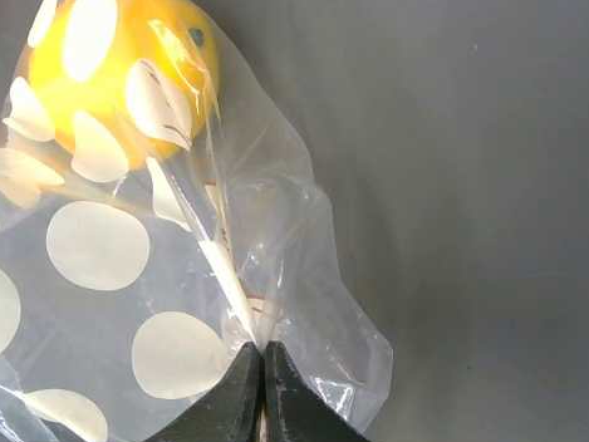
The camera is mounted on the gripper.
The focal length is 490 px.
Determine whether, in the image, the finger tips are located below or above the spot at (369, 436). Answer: above
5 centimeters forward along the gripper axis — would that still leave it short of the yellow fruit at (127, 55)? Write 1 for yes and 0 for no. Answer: 1
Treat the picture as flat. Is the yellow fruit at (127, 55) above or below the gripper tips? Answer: above
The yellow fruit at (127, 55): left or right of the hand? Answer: left
